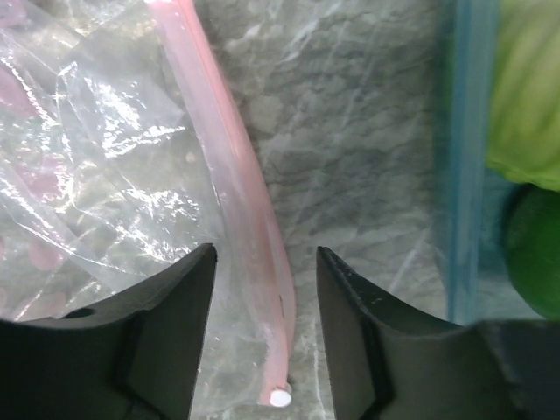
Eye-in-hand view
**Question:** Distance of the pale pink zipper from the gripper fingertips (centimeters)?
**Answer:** About 4.6 cm.

